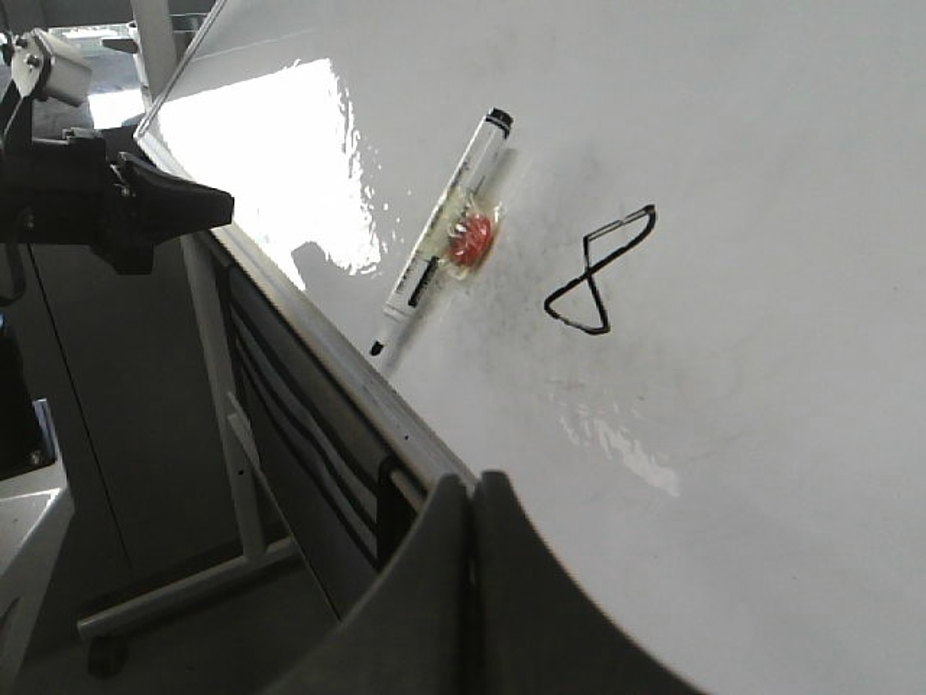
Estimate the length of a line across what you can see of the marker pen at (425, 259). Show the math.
Real span ≈ 13.9 cm
Edge pixels: (374, 355), (504, 111)
Span in the image = √((504 − 374)² + (355 − 111)²) = 276 px
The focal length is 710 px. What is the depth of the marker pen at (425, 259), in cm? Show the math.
Distance = focal length × real span / span in the image = 710 × 13.9 / 276 = 35.8 cm
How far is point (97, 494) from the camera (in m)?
1.103
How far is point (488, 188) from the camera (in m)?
0.378
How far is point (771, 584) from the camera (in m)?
0.217
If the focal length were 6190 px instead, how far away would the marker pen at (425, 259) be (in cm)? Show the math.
Distance = focal length × real span / span in the image = 6190 × 13.9 / 276 = 311.7 cm
